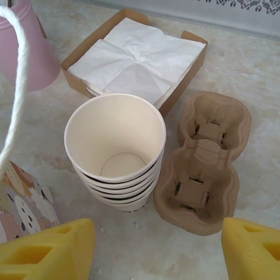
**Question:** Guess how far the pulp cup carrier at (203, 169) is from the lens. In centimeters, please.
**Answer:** 32.5 centimeters.

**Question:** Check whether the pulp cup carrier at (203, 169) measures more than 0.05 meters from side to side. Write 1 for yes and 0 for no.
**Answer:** 1

